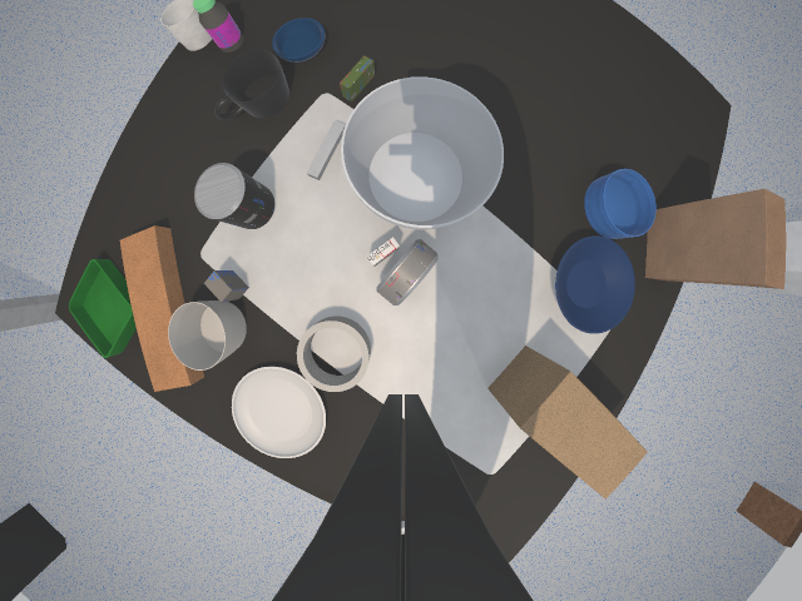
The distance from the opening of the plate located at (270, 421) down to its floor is 14 mm.
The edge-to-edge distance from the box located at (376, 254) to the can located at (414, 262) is 10 mm.
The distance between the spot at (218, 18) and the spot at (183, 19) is 134 mm.
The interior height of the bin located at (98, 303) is 35 mm.
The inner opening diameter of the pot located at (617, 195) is 97 mm.
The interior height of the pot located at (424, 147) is 122 mm.
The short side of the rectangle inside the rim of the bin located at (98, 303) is 106 mm.
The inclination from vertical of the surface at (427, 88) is 4 deg.
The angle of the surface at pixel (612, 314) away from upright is 44 deg.
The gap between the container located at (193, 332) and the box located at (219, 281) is 8 mm.
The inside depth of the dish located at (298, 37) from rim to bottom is 22 mm.
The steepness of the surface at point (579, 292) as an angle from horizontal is 0 deg.
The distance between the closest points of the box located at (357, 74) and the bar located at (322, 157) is 43 mm.
